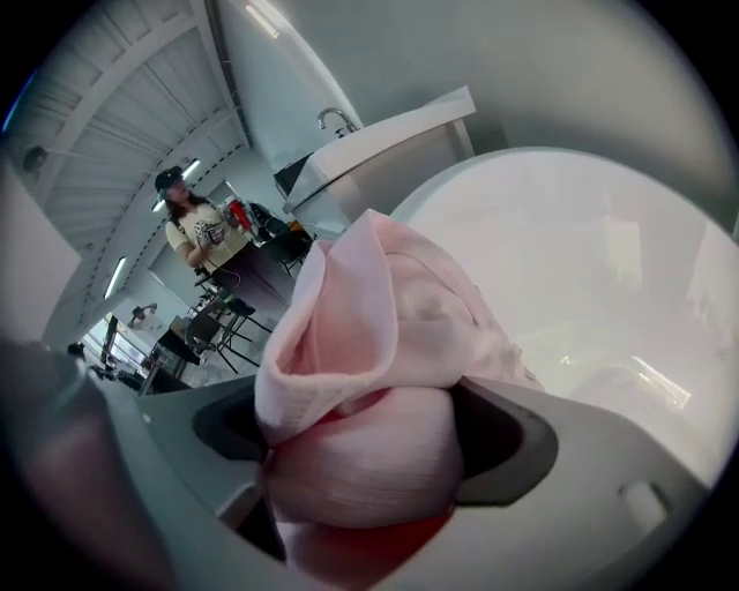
### From the camera, how far is the spot at column 413, row 172? Answer in a sentence.
Relative to the camera, the spot at column 413, row 172 sits at a depth of 0.337 m.

### Give me the depth of the spot at column 328, row 191. Answer in a sentence.
Looking through the camera, the spot at column 328, row 191 is about 0.265 m away.

### Is the spot at column 288, row 172 at less than 0.9 m from the camera? (Y/N)
N

